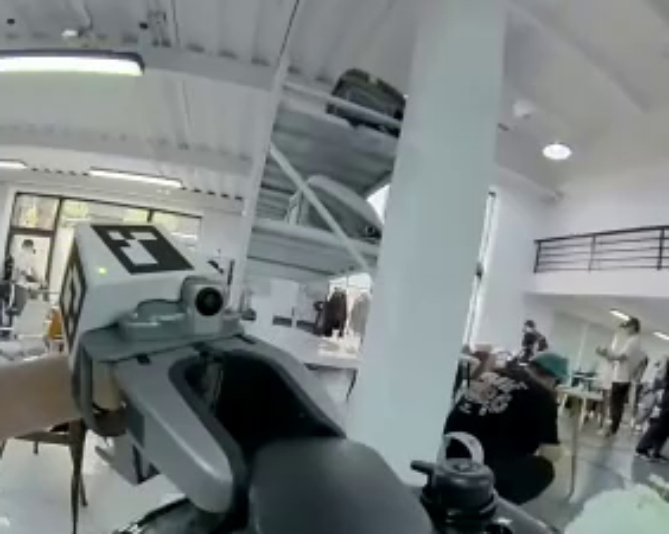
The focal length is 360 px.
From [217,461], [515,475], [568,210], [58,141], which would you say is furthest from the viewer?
[568,210]

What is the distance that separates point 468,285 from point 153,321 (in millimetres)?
1018

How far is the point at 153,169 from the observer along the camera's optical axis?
15.344ft

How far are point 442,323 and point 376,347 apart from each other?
0.21 m

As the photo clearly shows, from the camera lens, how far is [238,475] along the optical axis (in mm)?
112

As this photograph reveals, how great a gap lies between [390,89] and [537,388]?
1.37 meters

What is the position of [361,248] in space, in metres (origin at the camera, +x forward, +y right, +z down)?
(1.273, 0.094, -0.068)

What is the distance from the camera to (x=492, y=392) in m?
1.44

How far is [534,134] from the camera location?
19.964 ft

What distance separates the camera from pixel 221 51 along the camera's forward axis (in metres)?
2.54

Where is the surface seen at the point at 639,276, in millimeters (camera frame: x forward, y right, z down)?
(4982, 5044, -132)

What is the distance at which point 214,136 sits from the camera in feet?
13.05

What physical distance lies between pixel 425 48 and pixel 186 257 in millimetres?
1342

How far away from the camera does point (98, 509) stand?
136.6 cm

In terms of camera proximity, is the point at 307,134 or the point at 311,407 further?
the point at 307,134

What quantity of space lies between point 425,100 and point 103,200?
537.5cm

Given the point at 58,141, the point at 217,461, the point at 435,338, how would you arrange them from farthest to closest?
the point at 58,141, the point at 435,338, the point at 217,461

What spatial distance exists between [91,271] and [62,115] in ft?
15.33

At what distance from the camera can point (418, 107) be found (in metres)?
1.19

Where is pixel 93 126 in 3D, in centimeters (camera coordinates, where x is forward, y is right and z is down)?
(375.8, -270.3, -173.0)

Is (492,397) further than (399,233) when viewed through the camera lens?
Yes

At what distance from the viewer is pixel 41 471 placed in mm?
1551

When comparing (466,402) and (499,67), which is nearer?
(499,67)
